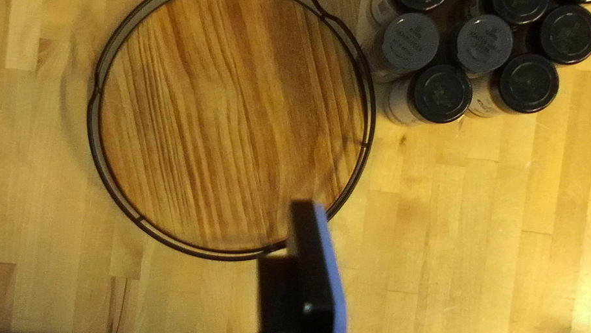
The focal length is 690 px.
Distance from camera to the spot at (450, 197) minus distance to the spot at (324, 254): what is it? A rough figure will do.
around 50 centimetres
depth check: the spot at (30, 317) vs the spot at (531, 77), which is farther
the spot at (30, 317)
Taking depth into account, what's the distance between the round rack seen at (235, 119) and the spot at (324, 254)? A rough figure will do.
around 47 centimetres
